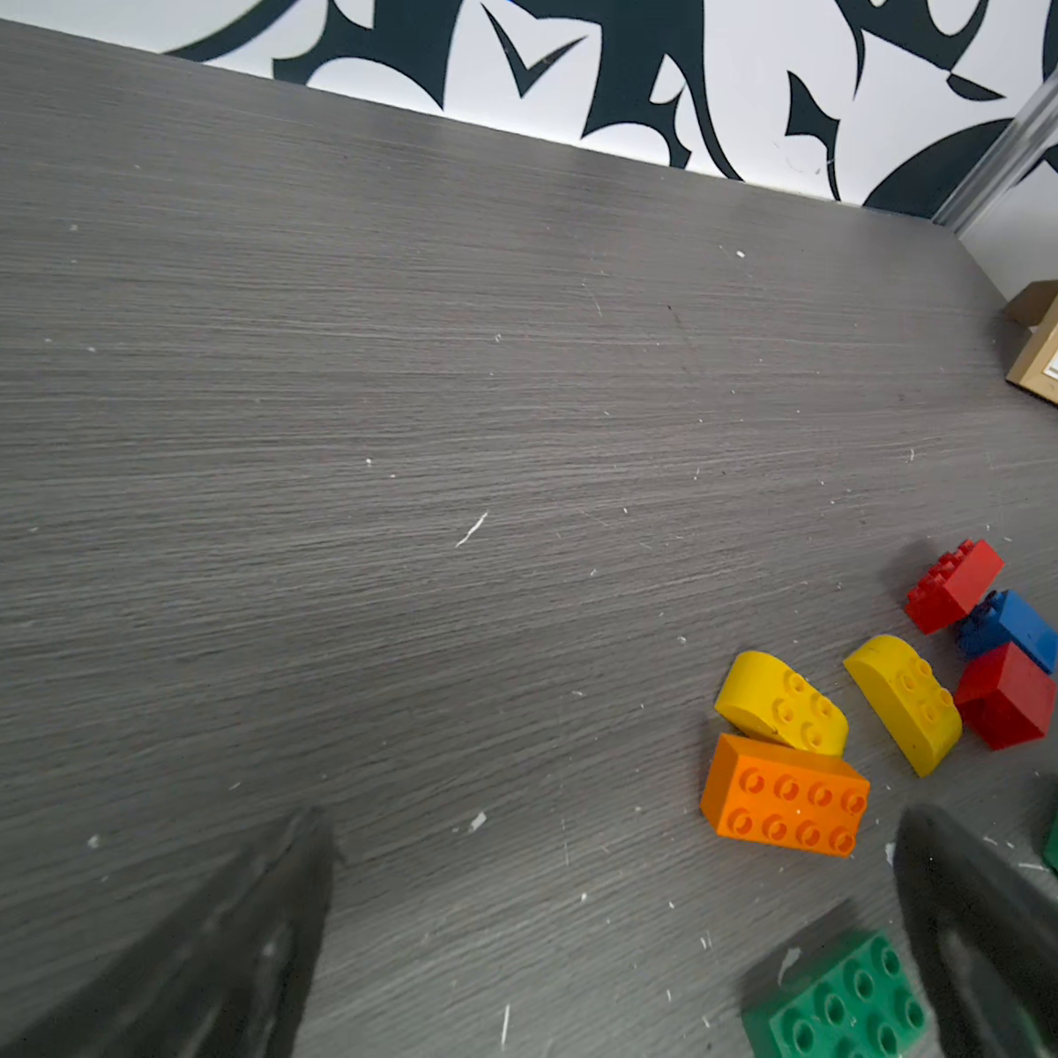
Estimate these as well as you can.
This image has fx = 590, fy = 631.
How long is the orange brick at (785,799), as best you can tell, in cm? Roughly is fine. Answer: 7 centimeters
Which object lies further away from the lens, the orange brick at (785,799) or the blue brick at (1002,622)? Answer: the blue brick
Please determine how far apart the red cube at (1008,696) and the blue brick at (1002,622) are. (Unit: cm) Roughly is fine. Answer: 4 centimeters
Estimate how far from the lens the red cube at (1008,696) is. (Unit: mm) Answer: 308 millimeters
